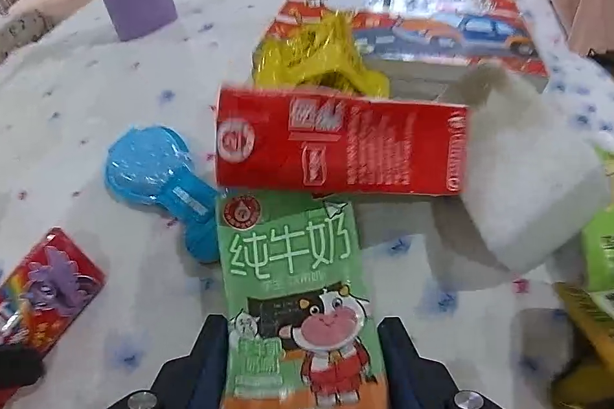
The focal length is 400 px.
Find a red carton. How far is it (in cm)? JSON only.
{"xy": [342, 151], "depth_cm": 11.7}
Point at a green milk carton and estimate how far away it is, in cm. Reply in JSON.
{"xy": [289, 270], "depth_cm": 11.6}
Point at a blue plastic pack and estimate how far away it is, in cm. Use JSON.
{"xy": [154, 173], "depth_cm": 18.3}
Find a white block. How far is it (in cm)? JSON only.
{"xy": [529, 180], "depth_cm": 11.6}
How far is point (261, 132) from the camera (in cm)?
11.2
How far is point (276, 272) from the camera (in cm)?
11.7
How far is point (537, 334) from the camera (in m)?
0.120
